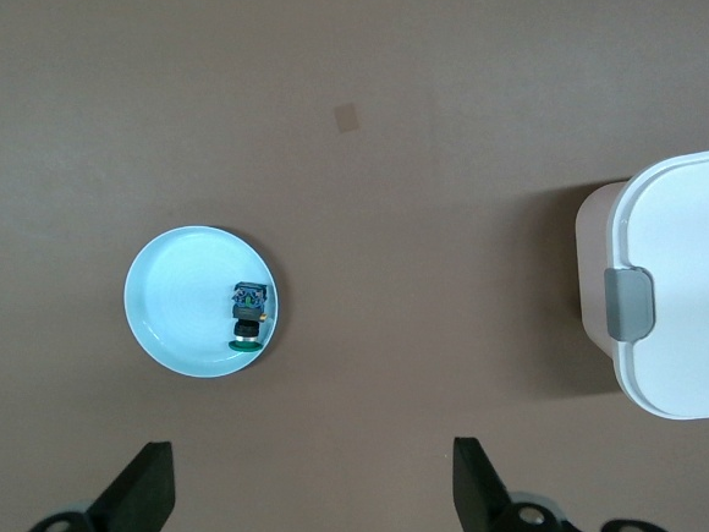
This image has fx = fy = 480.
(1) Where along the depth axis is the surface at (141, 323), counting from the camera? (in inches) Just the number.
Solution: 22.4
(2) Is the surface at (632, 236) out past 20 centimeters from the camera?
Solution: yes
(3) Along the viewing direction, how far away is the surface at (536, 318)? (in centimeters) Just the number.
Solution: 57.0
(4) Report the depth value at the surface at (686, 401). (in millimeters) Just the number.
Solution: 421
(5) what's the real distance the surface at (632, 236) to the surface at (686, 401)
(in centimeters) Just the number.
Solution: 15.9
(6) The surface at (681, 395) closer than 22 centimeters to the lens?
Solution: no
